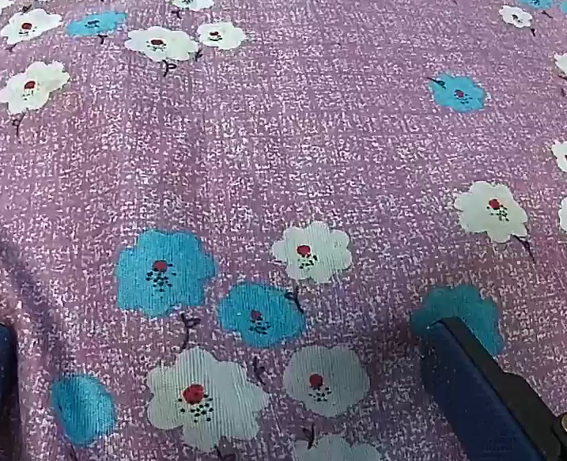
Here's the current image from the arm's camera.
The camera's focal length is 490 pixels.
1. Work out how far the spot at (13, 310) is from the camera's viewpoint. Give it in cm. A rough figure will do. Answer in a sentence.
The spot at (13, 310) has a depth from the camera of 10 centimetres.
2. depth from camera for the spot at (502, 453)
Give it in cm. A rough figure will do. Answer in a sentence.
The estimated depth of the spot at (502, 453) from the camera is 8 centimetres.
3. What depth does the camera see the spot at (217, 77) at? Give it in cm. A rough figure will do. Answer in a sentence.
In camera coordinates, the spot at (217, 77) has a depth of 16 centimetres.
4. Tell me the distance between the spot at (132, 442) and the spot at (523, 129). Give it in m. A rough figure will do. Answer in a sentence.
The 3D distance between the spot at (132, 442) and the spot at (523, 129) comes to 0.16 metres.
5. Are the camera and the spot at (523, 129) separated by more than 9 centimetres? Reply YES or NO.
YES.
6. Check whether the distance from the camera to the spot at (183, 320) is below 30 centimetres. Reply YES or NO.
YES.
